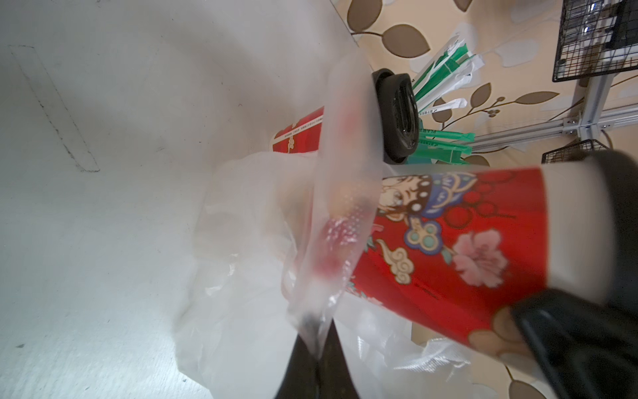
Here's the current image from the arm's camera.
So how far away from us is the held cup seen at (466, 248) in this picture? (in centimetres) Answer: 8.4 centimetres
Which lies at the greater depth: point (154, 202) or point (335, 40)? Answer: Point (335, 40)
Distance of point (104, 221) from the lens? (in centimetres) Answer: 18.5 centimetres
